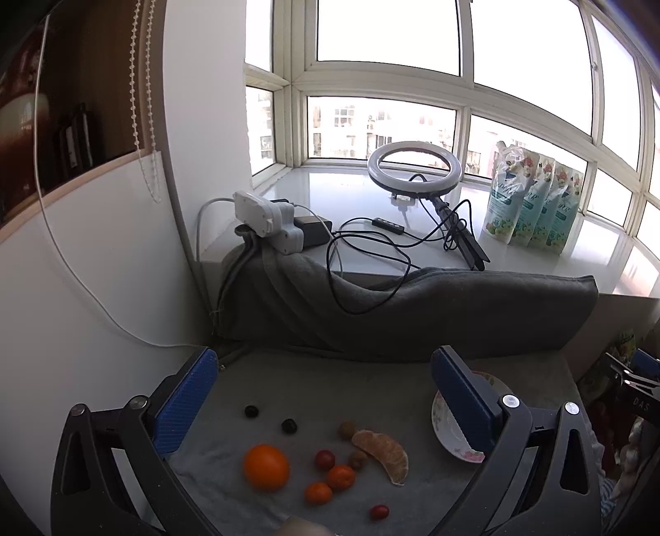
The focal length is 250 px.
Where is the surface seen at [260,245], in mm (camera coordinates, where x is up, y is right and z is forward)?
(43, -102, 383)

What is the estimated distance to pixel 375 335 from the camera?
1.273 ft

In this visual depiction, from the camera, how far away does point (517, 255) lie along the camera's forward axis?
0.40 metres

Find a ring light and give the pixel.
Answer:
[413, 169]

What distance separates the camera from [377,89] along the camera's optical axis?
72.7cm

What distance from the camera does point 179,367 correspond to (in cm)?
35.7

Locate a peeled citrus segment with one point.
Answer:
[385, 448]

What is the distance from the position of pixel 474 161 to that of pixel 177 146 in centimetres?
110.5

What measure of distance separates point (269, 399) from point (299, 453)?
0.11m

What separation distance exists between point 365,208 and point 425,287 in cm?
29.1

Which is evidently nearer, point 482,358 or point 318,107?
point 482,358

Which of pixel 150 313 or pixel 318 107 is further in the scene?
pixel 318 107

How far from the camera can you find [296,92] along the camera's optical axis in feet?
2.53

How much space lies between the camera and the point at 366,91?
0.74 metres

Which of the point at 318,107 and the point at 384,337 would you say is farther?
the point at 318,107

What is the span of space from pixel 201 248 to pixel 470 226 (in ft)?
1.76

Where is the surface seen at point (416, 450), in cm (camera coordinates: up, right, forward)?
(-26.8, 13.7, 29.5)

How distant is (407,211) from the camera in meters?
0.55

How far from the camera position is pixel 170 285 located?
0.34 m
